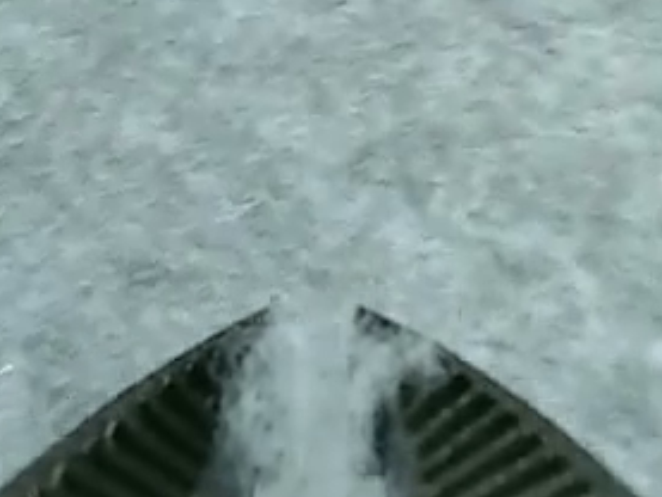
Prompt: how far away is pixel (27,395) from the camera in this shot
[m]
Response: 0.176 metres

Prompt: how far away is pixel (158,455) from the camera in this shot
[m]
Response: 0.110 metres

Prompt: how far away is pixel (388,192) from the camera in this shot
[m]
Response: 0.179 metres

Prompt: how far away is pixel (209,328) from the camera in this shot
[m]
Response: 0.176 metres

